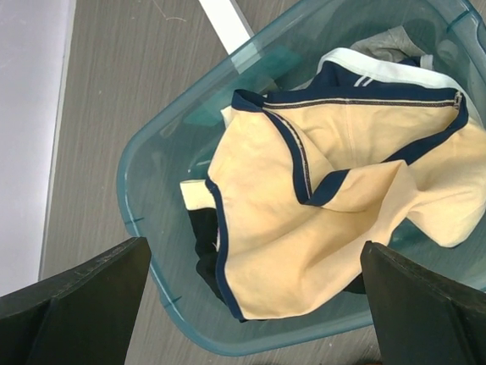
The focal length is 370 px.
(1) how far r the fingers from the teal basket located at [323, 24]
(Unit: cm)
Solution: 22 centimetres
